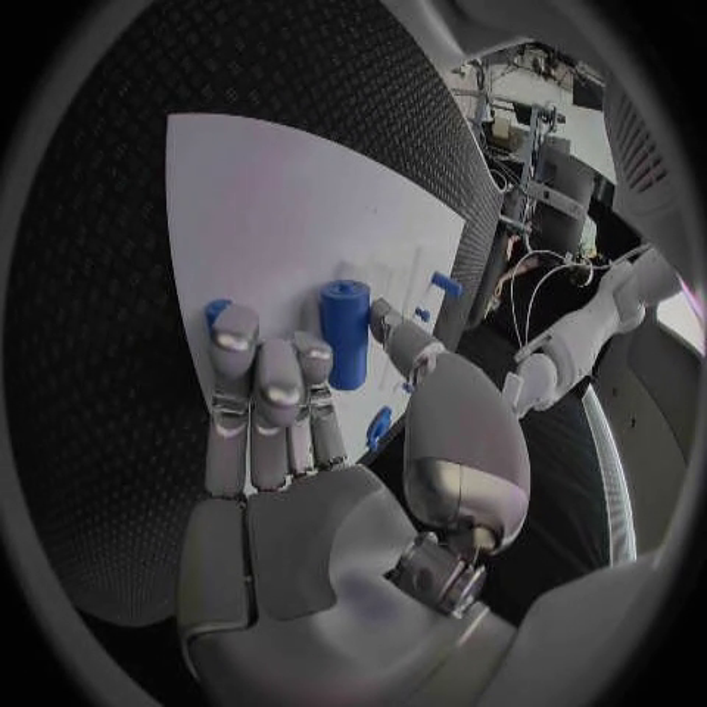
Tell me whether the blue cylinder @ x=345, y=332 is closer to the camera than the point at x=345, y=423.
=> Yes
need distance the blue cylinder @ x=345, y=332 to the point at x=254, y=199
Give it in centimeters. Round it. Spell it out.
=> Nine centimetres
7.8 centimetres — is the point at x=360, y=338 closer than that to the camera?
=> No
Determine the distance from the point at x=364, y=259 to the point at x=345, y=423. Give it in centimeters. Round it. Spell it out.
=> Eighteen centimetres
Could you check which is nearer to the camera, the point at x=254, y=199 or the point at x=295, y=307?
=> The point at x=254, y=199
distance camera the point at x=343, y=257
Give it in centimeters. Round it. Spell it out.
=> Fourteen centimetres
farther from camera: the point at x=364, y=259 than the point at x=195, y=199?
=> Yes
